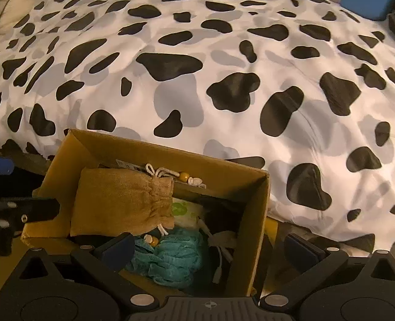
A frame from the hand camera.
Give me the depth of pixel x=259, y=20.
38.8 centimeters

closest to cam between pixel x=131, y=25 and pixel x=320, y=64?
pixel x=320, y=64

What's the z-distance of pixel x=175, y=95 from the camera?
29.5 centimeters

Tell me the distance between pixel x=320, y=64 and pixel x=175, y=95.
22.9 centimeters

